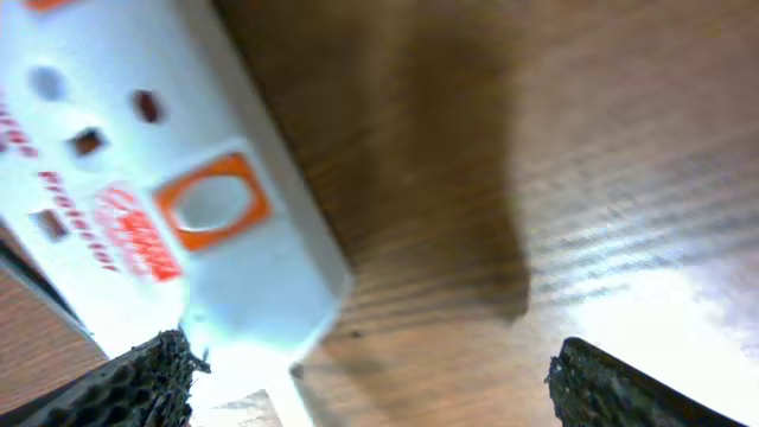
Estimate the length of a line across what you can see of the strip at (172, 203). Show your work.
Real size ≈ 6.7 cm
Edges: (42, 272), (283, 146)
Size in pixels = √((283 − 42)² + (272 − 146)²) = 272 px
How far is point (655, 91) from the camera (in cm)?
8.4
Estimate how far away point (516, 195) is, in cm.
9.6
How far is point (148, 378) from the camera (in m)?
0.078
